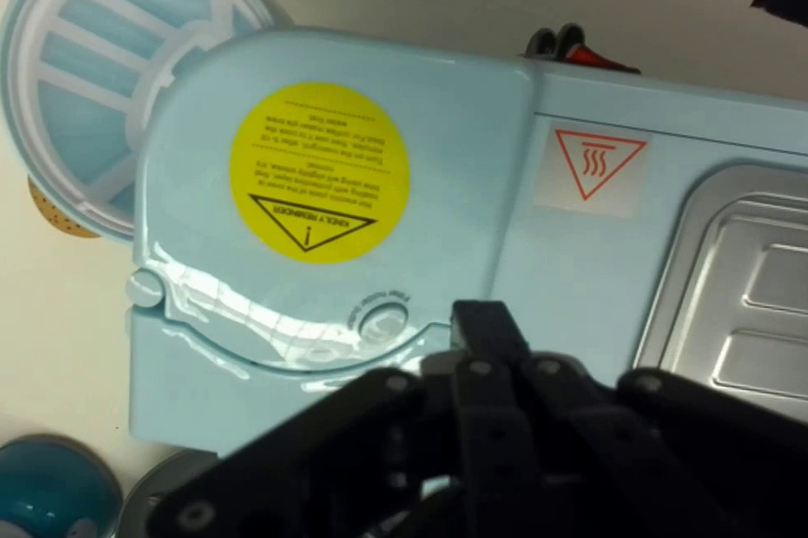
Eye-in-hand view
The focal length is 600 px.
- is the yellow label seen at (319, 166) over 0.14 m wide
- No.
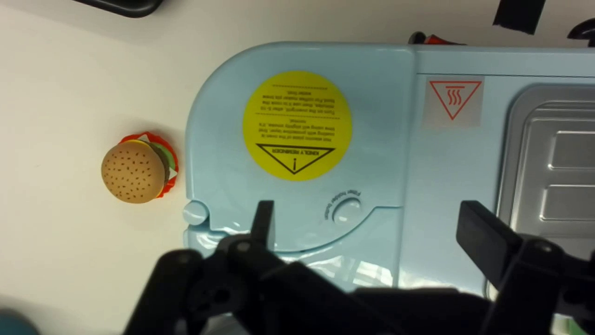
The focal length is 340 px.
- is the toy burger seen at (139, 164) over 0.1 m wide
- No.
